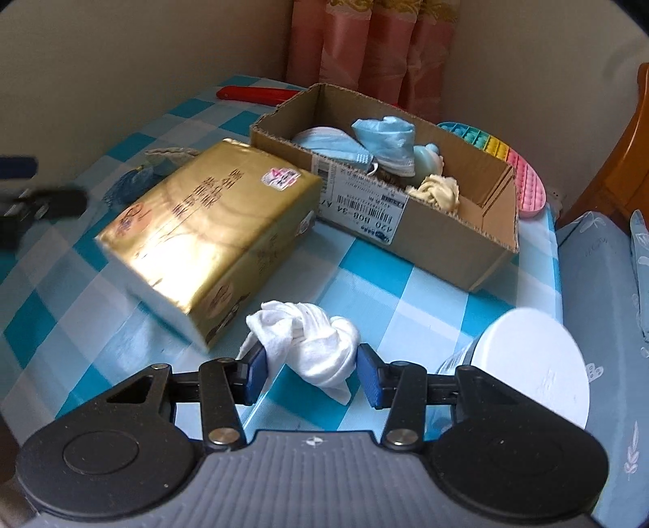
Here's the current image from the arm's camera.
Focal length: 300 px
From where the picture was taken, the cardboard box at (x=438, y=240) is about 210 mm away.
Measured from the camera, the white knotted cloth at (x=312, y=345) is 137 mm away.
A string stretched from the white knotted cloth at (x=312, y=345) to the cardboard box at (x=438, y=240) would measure 132 mm.
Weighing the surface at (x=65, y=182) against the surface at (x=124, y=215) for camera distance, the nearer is the surface at (x=124, y=215).
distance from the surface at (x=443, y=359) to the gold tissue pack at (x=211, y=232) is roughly 180 mm
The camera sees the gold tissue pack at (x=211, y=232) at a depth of 164 mm.
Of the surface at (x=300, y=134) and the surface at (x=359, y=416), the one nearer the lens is the surface at (x=359, y=416).
